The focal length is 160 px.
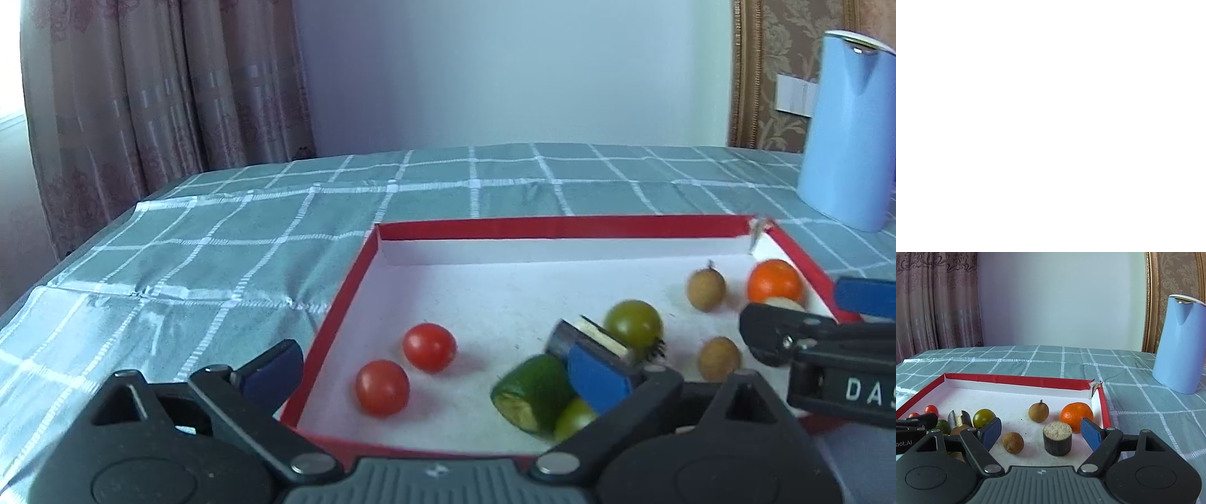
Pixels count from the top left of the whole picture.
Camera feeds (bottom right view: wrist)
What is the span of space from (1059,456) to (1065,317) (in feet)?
3.179

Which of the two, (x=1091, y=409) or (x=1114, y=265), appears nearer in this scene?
(x=1091, y=409)

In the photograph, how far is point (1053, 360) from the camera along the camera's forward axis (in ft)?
1.533

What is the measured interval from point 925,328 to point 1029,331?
0.719 metres

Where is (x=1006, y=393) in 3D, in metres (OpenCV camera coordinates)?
(-0.084, 0.028, 0.299)

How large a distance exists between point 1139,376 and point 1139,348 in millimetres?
652

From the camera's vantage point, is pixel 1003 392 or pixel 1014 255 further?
pixel 1014 255

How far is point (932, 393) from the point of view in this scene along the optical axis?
0.269 m

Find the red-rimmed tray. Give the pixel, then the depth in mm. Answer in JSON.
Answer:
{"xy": [1021, 379], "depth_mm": 292}

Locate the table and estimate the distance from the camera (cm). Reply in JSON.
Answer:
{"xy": [1065, 359], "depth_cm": 47.3}

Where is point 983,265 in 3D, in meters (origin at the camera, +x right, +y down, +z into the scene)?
(-0.528, -0.906, 1.011)

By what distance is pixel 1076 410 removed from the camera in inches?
8.18

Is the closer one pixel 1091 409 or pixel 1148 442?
pixel 1148 442

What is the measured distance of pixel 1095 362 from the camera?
17.95 inches

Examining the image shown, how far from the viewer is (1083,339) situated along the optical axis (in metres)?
1.035

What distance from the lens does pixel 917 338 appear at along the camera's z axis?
709 mm

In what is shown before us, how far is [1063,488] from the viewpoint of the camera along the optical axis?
0.046 meters

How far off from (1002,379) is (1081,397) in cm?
14.7

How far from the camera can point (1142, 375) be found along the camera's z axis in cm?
39.0
